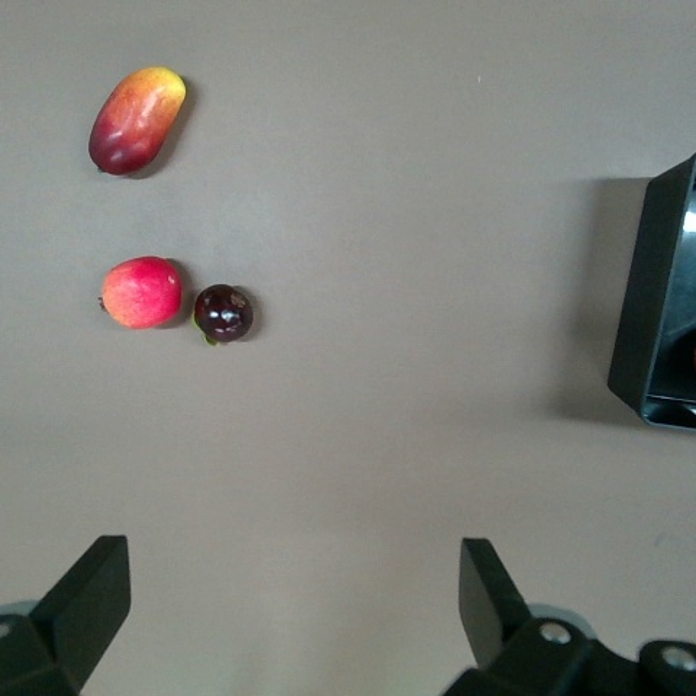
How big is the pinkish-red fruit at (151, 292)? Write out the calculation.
Real size: about 7.8 cm
Endpoints: (102, 292), (181, 292)
Size in pixels = 181 - 102 = 79 px
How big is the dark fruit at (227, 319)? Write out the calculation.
Real size: about 5.9 cm
Endpoints: (206, 290), (240, 337)
Size in pixels = sqrt((240 - 206)^2 + (337 - 290)^2) = 58 px
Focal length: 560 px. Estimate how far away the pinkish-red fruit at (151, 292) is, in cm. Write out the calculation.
Depth = focal length * real size / size in pixels = 560 * 7.8 / 79 = 55.3 cm
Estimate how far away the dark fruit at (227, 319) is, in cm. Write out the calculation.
Depth = focal length * real size / size in pixels = 560 * 5.9 / 58 = 57.0 cm
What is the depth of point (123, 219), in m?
0.61
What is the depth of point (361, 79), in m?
0.57
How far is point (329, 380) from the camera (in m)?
0.62
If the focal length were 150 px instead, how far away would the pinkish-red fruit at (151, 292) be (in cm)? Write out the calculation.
Depth = focal length * real size / size in pixels = 150 * 7.8 / 79 = 14.8 cm
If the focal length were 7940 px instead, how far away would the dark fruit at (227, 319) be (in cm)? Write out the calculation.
Depth = focal length * real size / size in pixels = 7940 * 5.9 / 58 = 807.7 cm
